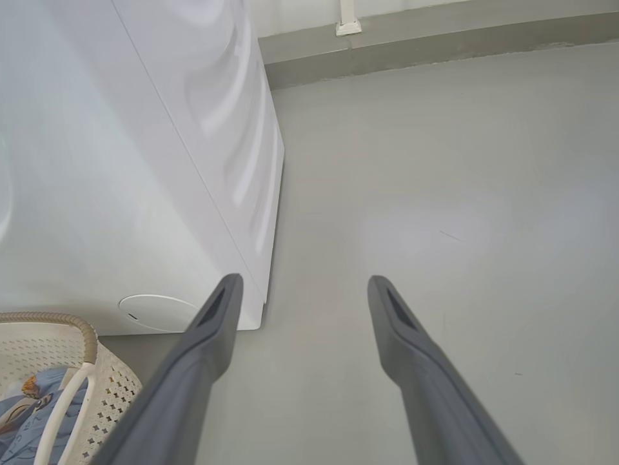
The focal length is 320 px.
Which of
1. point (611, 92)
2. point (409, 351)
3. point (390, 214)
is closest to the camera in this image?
point (409, 351)

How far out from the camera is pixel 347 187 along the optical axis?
2.058ft

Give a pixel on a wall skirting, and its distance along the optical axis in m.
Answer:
(463, 51), 0.892 m

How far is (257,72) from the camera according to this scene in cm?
55.3

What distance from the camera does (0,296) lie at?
1.188ft

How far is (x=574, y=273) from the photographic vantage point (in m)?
0.433

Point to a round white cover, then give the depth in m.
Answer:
[157, 314], 0.388 m

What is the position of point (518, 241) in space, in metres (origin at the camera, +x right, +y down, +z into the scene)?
(0.312, 0.013, 0.482)

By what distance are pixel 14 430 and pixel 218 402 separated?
225 millimetres

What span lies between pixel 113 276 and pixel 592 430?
0.528 m

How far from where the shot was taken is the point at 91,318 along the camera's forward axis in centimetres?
39.8

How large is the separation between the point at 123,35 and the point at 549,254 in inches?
21.67

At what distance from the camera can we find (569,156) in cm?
58.5

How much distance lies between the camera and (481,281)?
0.448 metres

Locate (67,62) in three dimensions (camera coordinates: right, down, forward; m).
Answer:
(-0.133, -0.093, 0.172)

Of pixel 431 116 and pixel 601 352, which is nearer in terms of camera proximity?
pixel 601 352

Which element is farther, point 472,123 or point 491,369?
point 472,123

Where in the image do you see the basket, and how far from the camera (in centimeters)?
(11, 318), 35.6 centimeters

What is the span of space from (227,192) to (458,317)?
33.4 centimetres

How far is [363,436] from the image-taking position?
342 millimetres
